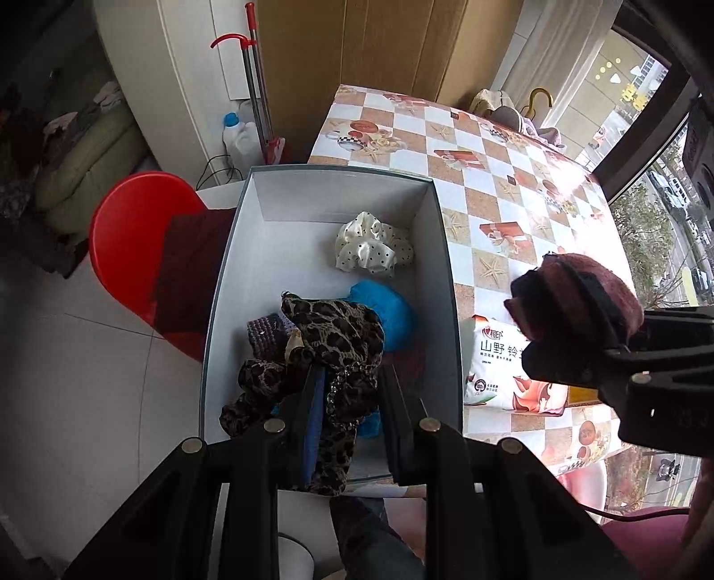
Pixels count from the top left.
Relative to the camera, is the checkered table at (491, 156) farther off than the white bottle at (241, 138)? no
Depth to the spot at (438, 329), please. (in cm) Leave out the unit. 25
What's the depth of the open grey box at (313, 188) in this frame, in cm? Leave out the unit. 29
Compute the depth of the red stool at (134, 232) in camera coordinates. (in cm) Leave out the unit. 44
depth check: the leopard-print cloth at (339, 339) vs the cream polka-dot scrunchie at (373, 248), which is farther cream polka-dot scrunchie
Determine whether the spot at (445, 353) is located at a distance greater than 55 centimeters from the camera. no
